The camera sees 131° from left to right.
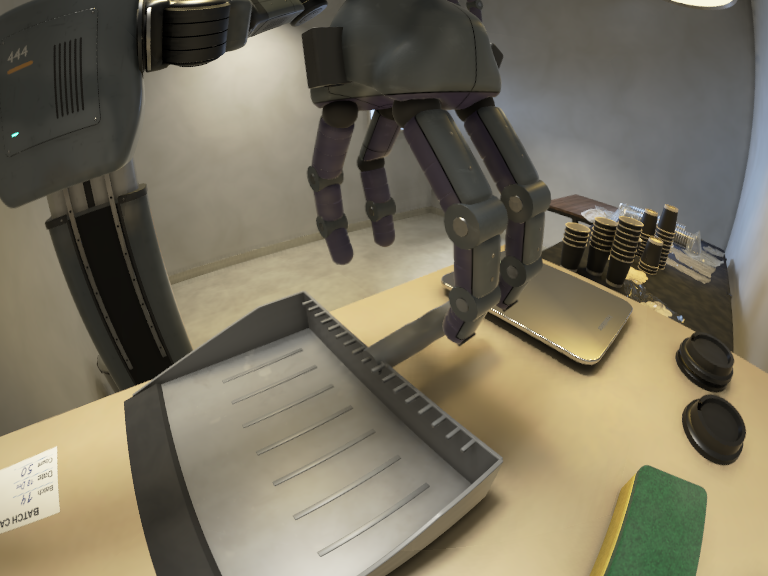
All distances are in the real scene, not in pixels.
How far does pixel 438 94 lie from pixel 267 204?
272.7cm

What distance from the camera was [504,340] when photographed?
0.334 meters

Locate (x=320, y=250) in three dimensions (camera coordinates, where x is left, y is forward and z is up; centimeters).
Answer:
(54.6, 283.2, 32.2)

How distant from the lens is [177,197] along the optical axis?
2.107 metres

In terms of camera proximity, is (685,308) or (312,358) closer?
(312,358)

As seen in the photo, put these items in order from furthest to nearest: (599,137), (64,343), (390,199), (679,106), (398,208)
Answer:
(398,208)
(599,137)
(679,106)
(64,343)
(390,199)

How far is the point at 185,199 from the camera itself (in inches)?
84.78

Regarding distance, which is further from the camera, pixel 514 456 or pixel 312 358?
pixel 312 358

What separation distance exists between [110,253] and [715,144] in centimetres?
296.6

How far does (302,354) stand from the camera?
1.029 ft

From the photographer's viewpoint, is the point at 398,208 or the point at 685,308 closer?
the point at 685,308

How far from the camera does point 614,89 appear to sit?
1.735 metres

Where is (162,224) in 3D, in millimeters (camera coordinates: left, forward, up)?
(1665, 2108, 477)

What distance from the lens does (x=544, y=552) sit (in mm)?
144

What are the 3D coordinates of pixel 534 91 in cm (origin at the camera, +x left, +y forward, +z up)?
(-125.8, 227.2, 164.3)

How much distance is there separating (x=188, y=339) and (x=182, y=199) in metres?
1.913

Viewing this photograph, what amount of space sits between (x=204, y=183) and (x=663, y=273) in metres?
2.796

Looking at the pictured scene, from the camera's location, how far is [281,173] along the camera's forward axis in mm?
2561

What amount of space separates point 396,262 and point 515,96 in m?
1.811

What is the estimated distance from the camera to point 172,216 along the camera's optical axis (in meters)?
2.137

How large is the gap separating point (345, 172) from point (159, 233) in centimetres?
169.6

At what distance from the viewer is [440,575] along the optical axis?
14.1 centimetres

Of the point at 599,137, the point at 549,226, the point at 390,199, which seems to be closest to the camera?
the point at 390,199
